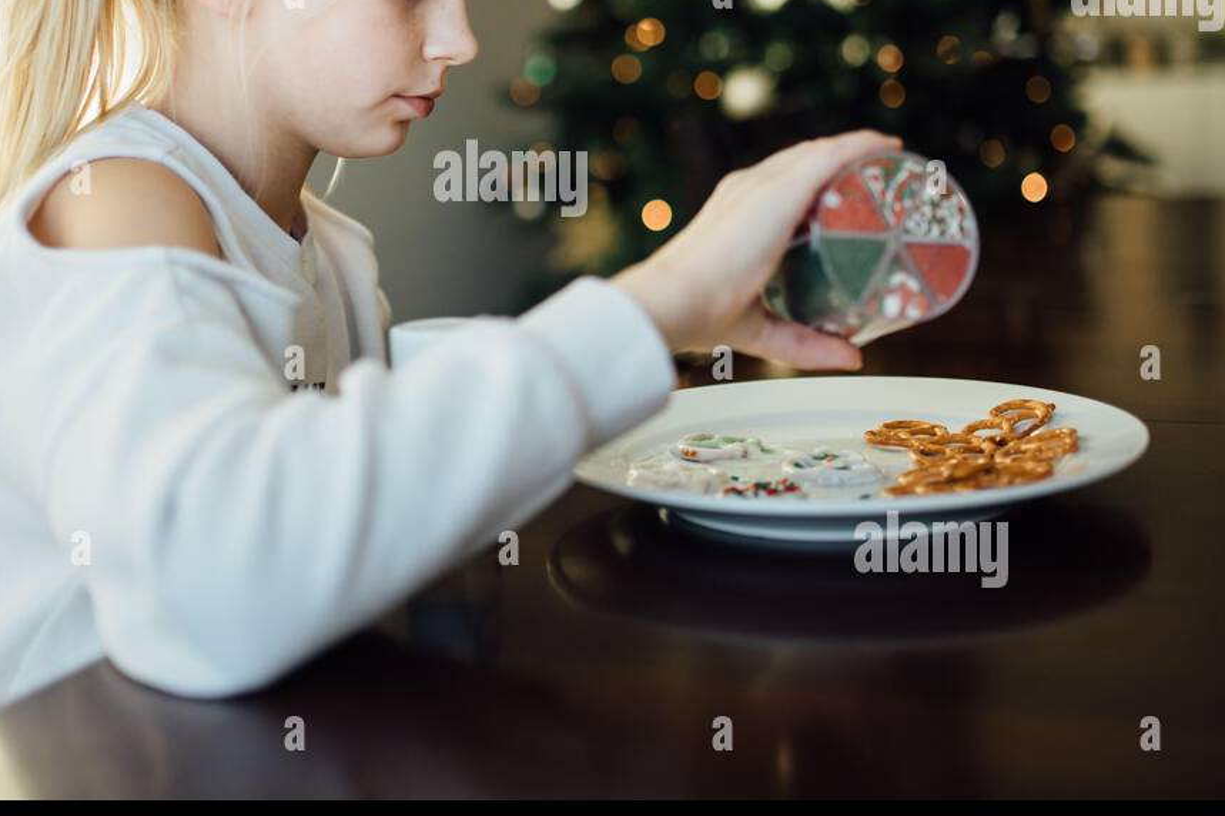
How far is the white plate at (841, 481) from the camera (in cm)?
84.4
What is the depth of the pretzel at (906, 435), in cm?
82.7
